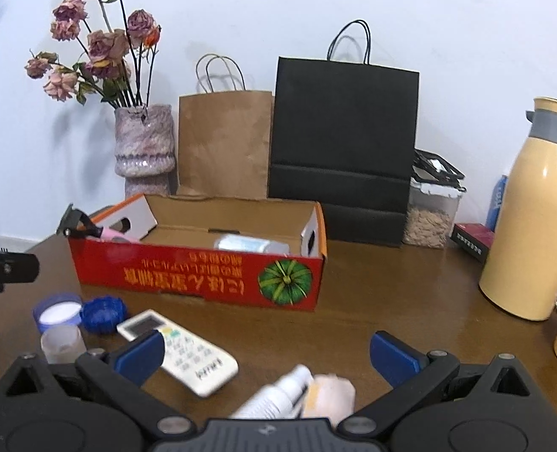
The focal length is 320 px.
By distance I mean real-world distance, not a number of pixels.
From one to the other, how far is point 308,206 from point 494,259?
12.42 inches

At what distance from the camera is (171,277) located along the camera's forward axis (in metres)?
0.346

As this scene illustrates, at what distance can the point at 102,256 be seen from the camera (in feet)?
1.129

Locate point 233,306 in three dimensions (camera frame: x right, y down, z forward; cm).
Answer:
(-5.1, 9.1, 34.8)

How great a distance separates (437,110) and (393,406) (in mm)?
659

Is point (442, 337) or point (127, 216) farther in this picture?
point (127, 216)

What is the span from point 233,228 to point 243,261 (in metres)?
0.234

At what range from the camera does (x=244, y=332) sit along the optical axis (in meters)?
0.307

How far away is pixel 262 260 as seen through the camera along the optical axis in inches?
12.88

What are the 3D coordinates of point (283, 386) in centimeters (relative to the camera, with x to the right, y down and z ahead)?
(0.4, 11.8, 21.1)

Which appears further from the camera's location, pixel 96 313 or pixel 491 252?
pixel 491 252

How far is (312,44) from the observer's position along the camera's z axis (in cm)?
56.4

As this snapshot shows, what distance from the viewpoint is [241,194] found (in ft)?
1.985

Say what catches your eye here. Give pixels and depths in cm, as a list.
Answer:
- white spray bottle (280, 393): 20.2 cm
- white remote (179, 351): 24.0 cm
- yellow thermos jug (535, 216): 30.9 cm

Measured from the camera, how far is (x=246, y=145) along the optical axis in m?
0.586

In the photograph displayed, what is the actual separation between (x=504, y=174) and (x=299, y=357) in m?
0.636

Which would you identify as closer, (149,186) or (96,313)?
(96,313)

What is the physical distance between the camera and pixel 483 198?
60.8cm
